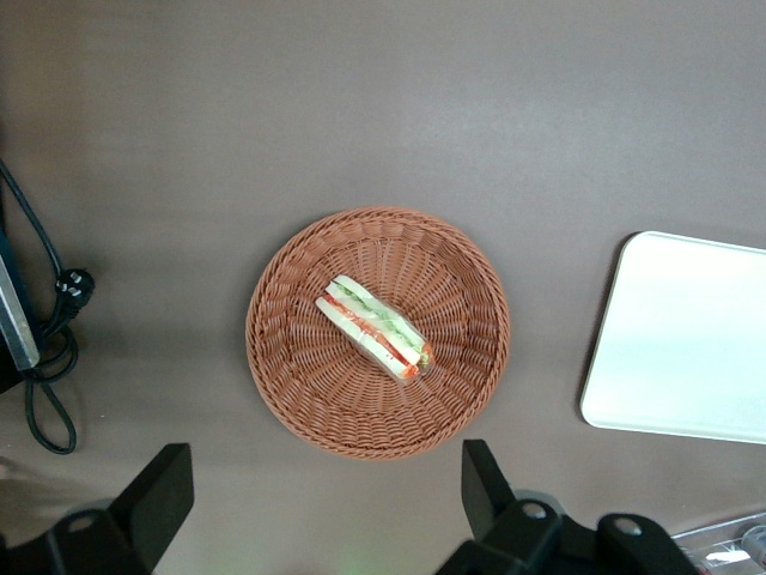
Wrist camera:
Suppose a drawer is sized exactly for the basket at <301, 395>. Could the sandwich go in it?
yes
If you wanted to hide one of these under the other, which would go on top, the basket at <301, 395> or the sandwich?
the basket
